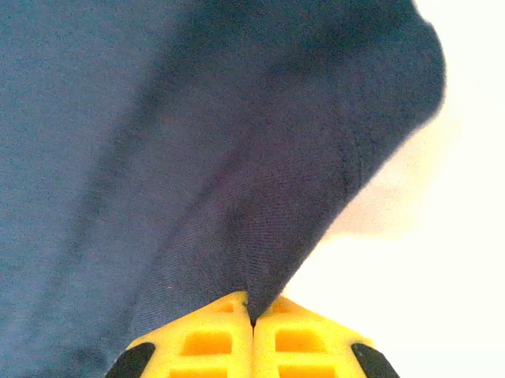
> I'm teleoperating. How do I nudge the gripper in its own frame to get to the navy cloth at (188, 141) in meters? Digits only. Count right and down and forward as positive.
(-0.027, -0.036, +0.055)
